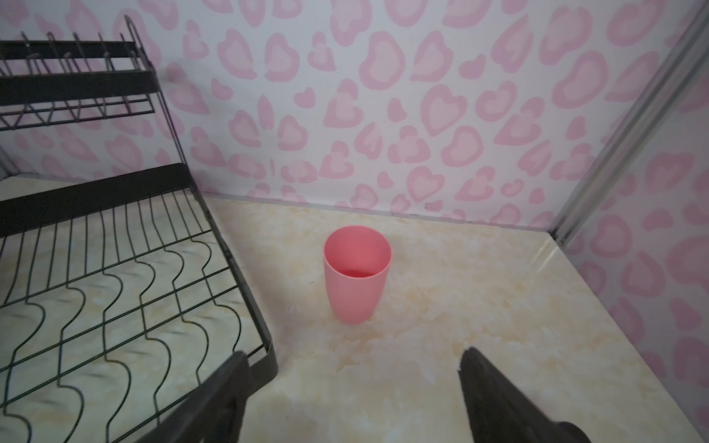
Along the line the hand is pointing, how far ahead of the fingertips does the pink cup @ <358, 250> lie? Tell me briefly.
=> The pink cup @ <358, 250> is 213 mm ahead.
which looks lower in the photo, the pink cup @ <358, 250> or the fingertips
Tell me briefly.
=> In the photo, the fingertips appear lower than the pink cup @ <358, 250>.
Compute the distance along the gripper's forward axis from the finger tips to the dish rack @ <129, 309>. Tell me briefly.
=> 160 mm or so.
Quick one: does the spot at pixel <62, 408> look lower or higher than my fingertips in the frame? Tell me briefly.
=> The spot at pixel <62, 408> is lower in the frame.
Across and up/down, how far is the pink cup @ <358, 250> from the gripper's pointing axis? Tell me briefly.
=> Move the gripper 11 mm right and 88 mm down.
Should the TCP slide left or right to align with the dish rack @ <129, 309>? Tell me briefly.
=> From what I can see, left.
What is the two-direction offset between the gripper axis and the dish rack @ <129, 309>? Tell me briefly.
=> Shift 263 mm left and 131 mm down.
